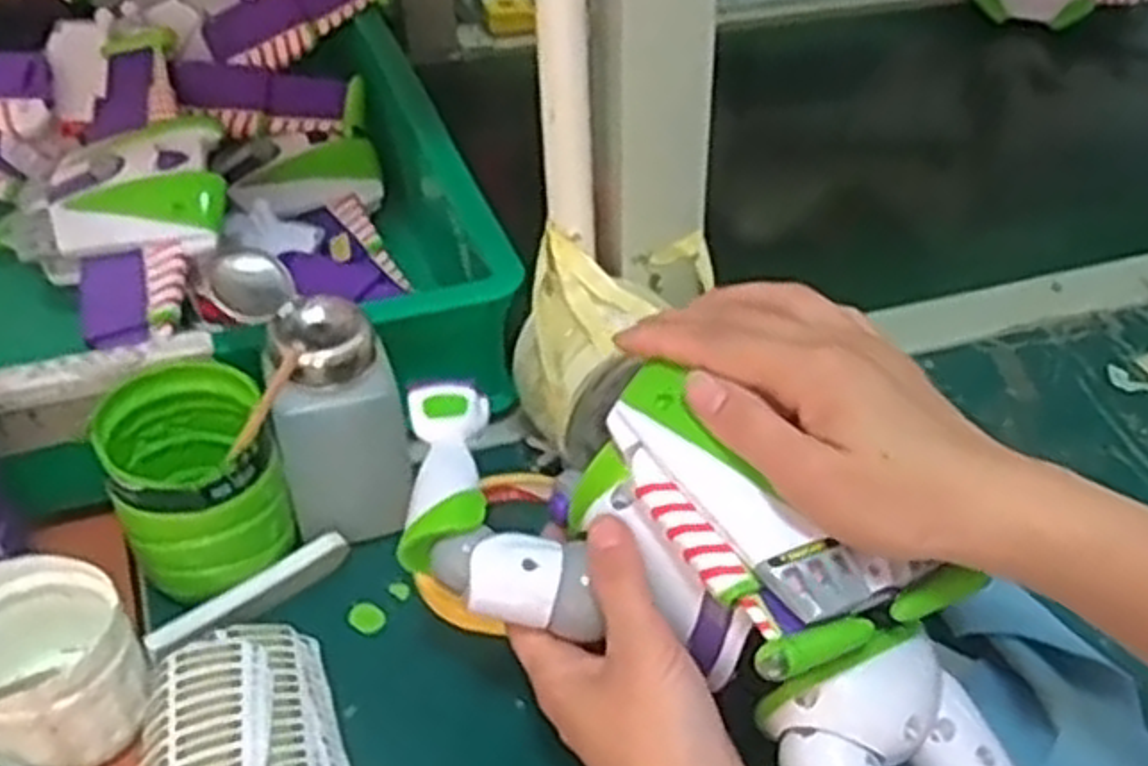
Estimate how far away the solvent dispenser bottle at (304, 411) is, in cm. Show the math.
Edge pixels: (265, 257), (308, 540)
Physical size ≈ 12.1 cm
Size in pixels = sqrt((308 - 265)^2 + (540 - 257)^2) = 286 px
Focal length ≈ 1130 px
Distance = focal length * physical size / size in pixels = 1130 * 12.1 / 286 = 47.8 cm
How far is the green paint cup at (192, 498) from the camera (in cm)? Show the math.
Edge pixels: (153, 366), (234, 586)
Physical size ≈ 9.5 cm
Size in pixels = sqrt((234 - 153)^2 + (586 - 366)^2) = 234 px
Distance = focal length * physical size / size in pixels = 1130 * 9.5 / 234 = 45.9 cm
